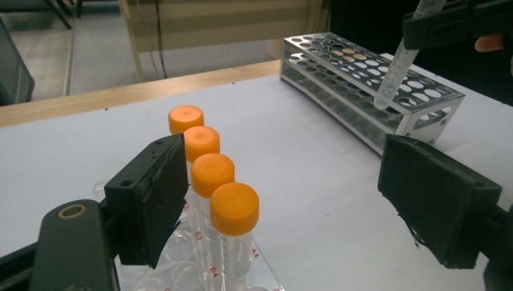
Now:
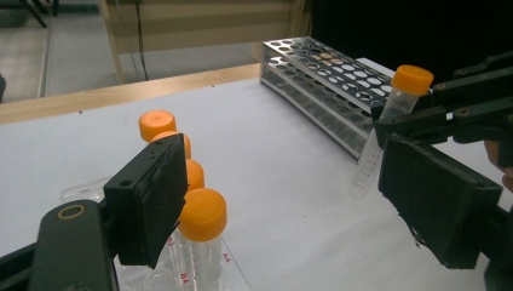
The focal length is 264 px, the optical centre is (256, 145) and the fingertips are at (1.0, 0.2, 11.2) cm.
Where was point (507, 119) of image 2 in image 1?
out of view
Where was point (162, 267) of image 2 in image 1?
[187, 261]
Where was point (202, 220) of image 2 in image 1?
[235, 214]
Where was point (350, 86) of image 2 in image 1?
[374, 82]
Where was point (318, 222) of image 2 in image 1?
[343, 220]
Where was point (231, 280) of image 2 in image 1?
[259, 275]
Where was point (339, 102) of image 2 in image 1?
[363, 98]
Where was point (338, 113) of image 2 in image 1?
[361, 109]
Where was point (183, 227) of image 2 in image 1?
[216, 220]
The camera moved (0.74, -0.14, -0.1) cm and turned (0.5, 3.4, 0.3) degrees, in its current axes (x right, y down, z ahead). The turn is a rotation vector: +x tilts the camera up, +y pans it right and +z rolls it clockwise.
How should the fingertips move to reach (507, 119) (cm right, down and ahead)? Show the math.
Match in image 1: out of view, so can't triangulate
Depth by eye ≈ 13.7 cm
Right of the camera ≈ 13.2 cm
Down from the camera ≈ -1.4 cm
Offset = (right, down, depth) - fingertips = (13.2, -1.4, 13.7) - (1.0, 0.2, 11.2) = (12.2, -1.6, 2.5) cm
If I closed now, would that point be between the fingertips? no
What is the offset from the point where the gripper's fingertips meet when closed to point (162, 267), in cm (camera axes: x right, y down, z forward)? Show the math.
Match in image 1: (187, 261)
Lens distortion: small, but the point shifts too little to triangulate reliably
Depth by eye ≈ 14.0 cm
Right of the camera = (x - centre x) × depth / focal length = (162 - 256) × 14.0 / 264 = -5.0 cm
Down from the camera = (y - centre y) × depth / focal length = (267 - 145) × 14.0 / 264 = 6.5 cm
Offset = (right, down, depth) - fingertips = (-5.0, 6.5, 14.0) - (1.0, 0.2, 11.2) = (-6.0, 6.3, 2.8) cm
If I closed now, would that point be between the fingertips? no
